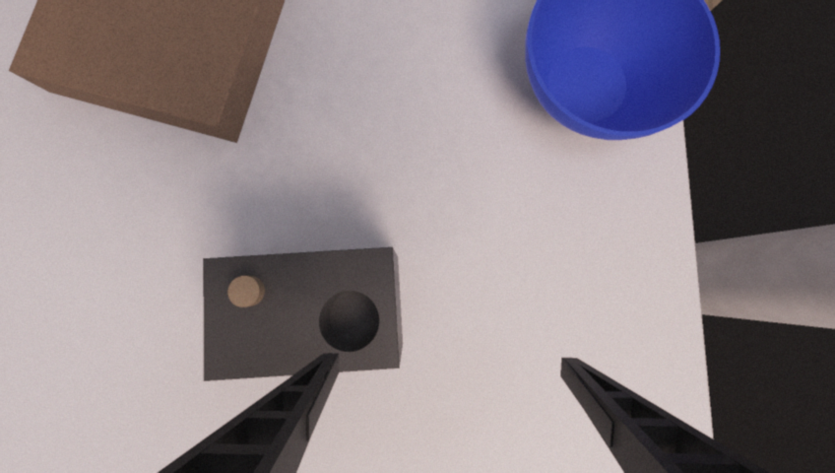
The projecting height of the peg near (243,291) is 0.7 cm.
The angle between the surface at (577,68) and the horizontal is 0 degrees.
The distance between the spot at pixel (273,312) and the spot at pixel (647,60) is 27.0 cm.
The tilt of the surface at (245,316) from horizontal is 0 degrees.
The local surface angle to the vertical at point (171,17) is 90 degrees.
